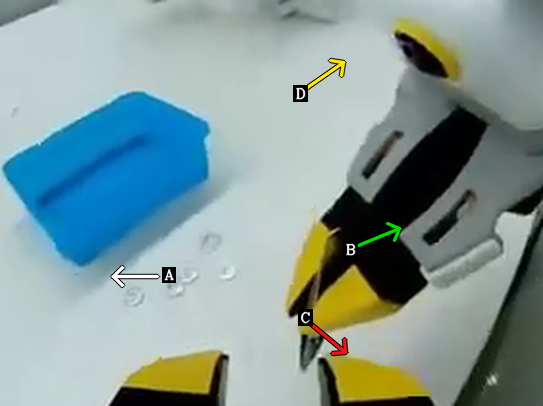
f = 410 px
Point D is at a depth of 54.4 centimetres.
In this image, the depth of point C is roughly 25.0 centimetres.
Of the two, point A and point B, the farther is point A.
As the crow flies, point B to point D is 44.3 centimetres.
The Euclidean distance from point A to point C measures 18.1 centimetres.
